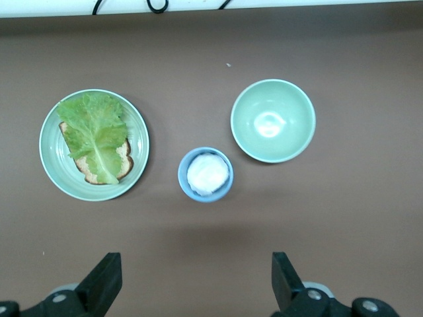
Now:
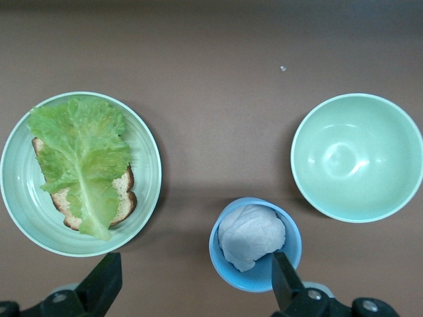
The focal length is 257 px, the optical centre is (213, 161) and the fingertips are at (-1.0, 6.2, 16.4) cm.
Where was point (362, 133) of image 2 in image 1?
[280, 105]
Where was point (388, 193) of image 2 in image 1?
[297, 141]
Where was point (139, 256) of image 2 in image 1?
[138, 200]
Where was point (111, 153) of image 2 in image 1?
[114, 129]
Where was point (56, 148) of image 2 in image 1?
[77, 128]
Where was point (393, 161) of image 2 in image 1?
[300, 121]
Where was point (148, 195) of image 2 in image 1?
[141, 157]
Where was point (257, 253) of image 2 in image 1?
[213, 187]
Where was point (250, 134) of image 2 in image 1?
[209, 111]
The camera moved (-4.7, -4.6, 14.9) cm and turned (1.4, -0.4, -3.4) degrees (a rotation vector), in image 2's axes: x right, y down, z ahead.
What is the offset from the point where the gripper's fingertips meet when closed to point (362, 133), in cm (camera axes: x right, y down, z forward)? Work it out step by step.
In image 1: (280, 105)
Lens distortion: small
With the camera's turn undone = (280, 105) rotated by (-1.4, 0.4, 3.4) degrees = (285, 116)
Shift in x = 285 - 362 = -77 px
Pixels from centre = 285 - 213 = 72 px
Depth = (focal length · move right - pixels from centre · move ahead) / shift = (257 · (-4.7) - 72 · 14.9) / (-77) = (-1207.9 - 1072.8) / (-77) = -2280.7 / (-77) = 29.6 cm
Right of the camera ≈ 17.3 cm
Down from the camera ≈ -3.3 cm
From the fingertips = (right, down, depth) - fingertips = (17.3, -3.3, 29.6) - (-1.0, 6.2, 16.4) = (18.3, -9.5, 13.2) cm
Is that point where the fingertips would close? no
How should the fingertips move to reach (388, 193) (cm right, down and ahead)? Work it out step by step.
In image 1: (297, 141)
Lens distortion: small
With the camera's turn undone = (297, 141) rotated by (-1.4, 0.4, 3.4) degrees = (300, 152)
Shift in x = 300 - 388 = -88 px
Pixels from centre = 300 - 213 = 87 px
Depth = (focal length · move right - pixels from centre · move ahead) / shift = (257 · (-4.7) - 87 · 14.9) / (-88) = (-1207.9 - 1296.3) / (-88) = -2504.2 / (-88) = 28.5 cm
Right of the camera ≈ 19.6 cm
Down from the camera ≈ 3.6 cm
From the fingertips = (right, down, depth) - fingertips = (19.6, 3.6, 28.5) - (-1.0, 6.2, 16.4) = (20.6, -2.6, 12.1) cm
Is that point where the fingertips would close? no
